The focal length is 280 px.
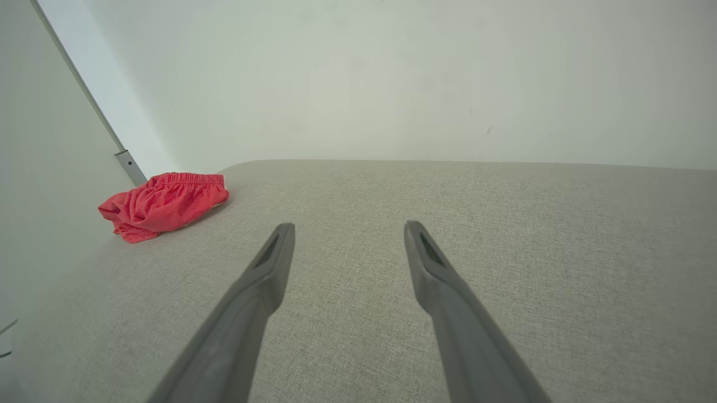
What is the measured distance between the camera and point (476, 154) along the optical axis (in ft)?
1.81

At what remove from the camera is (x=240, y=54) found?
26.46 inches

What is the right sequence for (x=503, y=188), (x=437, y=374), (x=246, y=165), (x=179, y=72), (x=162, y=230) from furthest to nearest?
(x=179, y=72) > (x=246, y=165) > (x=162, y=230) > (x=503, y=188) > (x=437, y=374)

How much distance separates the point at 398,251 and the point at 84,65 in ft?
3.92

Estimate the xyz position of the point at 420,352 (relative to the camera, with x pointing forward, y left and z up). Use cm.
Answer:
(18.1, -4.0, -8.7)

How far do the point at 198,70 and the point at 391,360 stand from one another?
909 mm

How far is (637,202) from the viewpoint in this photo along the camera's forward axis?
253 millimetres

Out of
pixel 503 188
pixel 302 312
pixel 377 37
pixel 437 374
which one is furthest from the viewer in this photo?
pixel 377 37

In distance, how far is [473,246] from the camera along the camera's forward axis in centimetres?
24.5

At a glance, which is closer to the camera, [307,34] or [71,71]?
[307,34]

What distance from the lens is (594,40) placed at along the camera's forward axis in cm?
38.8

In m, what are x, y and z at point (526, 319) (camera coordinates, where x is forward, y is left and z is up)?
(0.182, -0.111, -0.066)

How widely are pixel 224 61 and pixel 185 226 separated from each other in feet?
1.74

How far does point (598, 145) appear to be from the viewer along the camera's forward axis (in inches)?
17.77

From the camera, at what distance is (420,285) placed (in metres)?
0.09

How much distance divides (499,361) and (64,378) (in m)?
0.38

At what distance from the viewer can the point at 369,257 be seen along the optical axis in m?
0.26

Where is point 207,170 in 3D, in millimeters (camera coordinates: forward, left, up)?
(1004, 559, 183)

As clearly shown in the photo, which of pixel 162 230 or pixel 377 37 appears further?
pixel 377 37

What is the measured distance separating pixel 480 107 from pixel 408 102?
137mm

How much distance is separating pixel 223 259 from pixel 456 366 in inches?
11.85

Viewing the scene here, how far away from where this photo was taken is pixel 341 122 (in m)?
0.65

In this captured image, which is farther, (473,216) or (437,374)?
(473,216)
